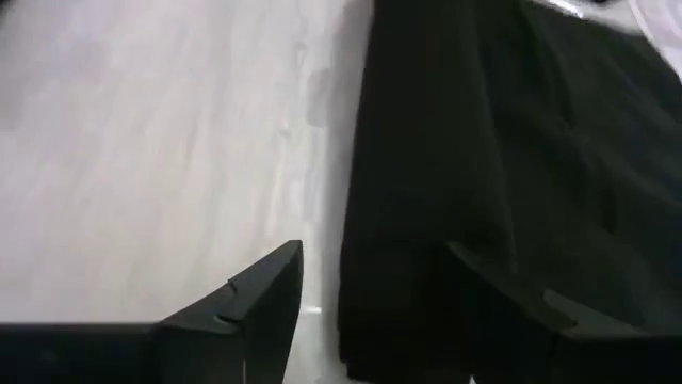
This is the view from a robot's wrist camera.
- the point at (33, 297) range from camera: 0.107 metres
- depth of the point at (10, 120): 0.124 metres
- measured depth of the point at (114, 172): 0.129 metres
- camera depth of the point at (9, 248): 0.110 metres
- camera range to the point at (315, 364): 0.118 metres
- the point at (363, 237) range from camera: 0.130 metres
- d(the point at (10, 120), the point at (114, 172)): 0.040 metres
